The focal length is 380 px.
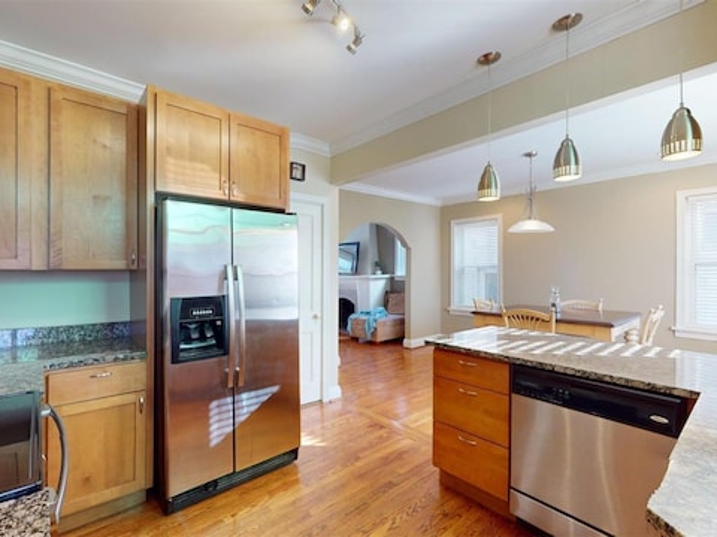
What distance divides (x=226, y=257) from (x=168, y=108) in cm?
91

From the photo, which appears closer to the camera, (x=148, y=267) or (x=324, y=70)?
(x=148, y=267)

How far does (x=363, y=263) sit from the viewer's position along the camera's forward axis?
328 inches

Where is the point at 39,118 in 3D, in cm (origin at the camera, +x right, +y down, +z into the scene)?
(-171, -80, 181)

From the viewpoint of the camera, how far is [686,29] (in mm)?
1944

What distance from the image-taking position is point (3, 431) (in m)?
1.09

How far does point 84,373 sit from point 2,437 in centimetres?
74

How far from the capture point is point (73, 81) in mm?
2156

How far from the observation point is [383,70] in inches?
96.0

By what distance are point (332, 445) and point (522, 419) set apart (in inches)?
57.6

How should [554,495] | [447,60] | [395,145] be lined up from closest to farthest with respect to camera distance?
[554,495] < [447,60] < [395,145]

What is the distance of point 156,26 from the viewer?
1.84 meters

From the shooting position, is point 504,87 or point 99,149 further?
point 504,87

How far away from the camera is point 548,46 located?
7.44 ft

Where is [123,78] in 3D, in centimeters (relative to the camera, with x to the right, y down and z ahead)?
(-157, -126, 231)

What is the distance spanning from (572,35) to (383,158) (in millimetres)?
1525

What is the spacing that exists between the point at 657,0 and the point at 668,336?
13.5 ft

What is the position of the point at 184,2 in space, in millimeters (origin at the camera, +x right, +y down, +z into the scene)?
(-835, -1267, 1697)

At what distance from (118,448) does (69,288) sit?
1037 millimetres

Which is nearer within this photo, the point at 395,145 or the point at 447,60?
the point at 447,60

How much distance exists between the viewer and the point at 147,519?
1909mm

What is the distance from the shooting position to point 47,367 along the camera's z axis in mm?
1646

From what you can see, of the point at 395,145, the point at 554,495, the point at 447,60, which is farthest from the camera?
the point at 395,145
